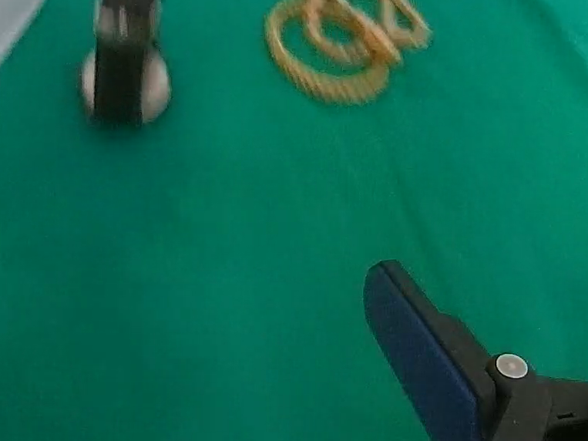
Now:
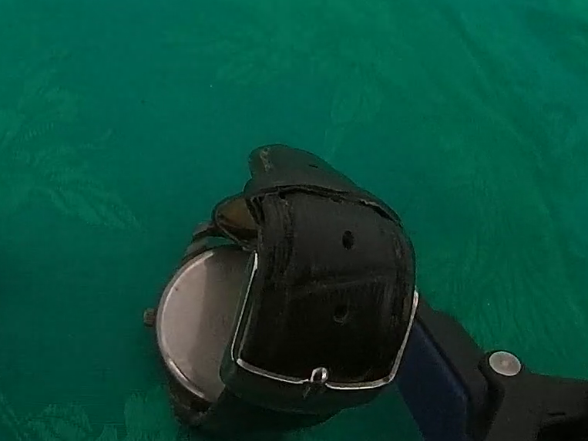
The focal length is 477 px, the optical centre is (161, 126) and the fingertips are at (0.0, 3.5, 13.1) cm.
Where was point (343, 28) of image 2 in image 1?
[297, 249]
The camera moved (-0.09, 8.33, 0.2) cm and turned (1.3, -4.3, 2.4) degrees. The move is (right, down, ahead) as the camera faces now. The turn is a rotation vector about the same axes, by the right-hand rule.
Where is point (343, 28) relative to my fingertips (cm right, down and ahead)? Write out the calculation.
Match in image 1: (297, 249)
Lens distortion: noticeable, but triangulation still works here
Without the rotation = (297, 249) rotated by (-1.3, 4.3, -2.4) degrees = (343, 257)
Disparity in y = 257 - 28 = 229 px
Pixels from centre = 257 - 126 = 131 px
Depth = (focal length · move down - pixels from centre · move ahead) / disparity = (477 · 8.33 - 131 · 0.2) / 229 = (3973.41 - 26.2) / 229 = 3947.21 / 229 = 17.2 cm
Right of the camera ≈ 7.0 cm
Down from the camera ≈ -3.8 cm
From the fingertips = (right, down, depth) - fingertips = (7.0, -3.8, 17.2) - (0.0, 3.5, 13.1) = (7.0, -7.3, 4.1) cm
Between the fingers? no
